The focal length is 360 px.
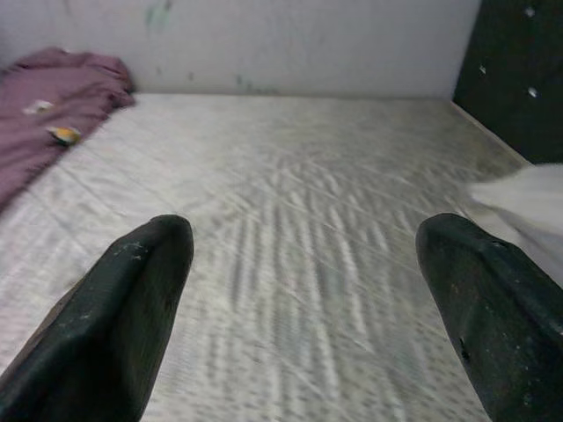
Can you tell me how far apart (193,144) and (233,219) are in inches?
14.91

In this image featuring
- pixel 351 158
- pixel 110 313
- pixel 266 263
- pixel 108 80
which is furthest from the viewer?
pixel 108 80

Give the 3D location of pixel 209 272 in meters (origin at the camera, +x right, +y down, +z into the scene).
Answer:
(-0.127, 0.105, 0.619)

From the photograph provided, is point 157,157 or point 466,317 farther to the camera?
point 157,157

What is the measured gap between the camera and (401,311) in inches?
22.15

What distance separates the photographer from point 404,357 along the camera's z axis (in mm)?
497

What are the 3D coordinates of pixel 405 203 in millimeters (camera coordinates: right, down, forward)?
(274, -18, 812)

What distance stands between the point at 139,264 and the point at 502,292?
7.0 centimetres

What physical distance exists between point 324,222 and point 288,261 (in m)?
0.138

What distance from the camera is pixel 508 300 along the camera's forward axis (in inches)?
2.55

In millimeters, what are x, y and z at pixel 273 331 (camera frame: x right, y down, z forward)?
(-15, 176, 524)

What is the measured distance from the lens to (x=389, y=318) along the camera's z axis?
550mm

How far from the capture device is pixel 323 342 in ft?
1.682

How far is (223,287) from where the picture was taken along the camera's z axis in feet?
1.942

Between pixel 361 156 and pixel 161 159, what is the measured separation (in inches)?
21.30

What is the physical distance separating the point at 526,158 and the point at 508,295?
1.144 metres

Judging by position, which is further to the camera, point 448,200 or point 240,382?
point 448,200

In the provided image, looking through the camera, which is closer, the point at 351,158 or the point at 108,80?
the point at 351,158

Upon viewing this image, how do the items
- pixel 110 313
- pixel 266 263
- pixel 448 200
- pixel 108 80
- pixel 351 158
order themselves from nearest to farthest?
pixel 110 313 < pixel 266 263 < pixel 448 200 < pixel 351 158 < pixel 108 80

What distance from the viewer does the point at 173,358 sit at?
486mm

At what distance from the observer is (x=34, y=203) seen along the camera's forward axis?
773mm

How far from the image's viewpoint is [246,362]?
48.4cm

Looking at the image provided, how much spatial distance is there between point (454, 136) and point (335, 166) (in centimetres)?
45.7
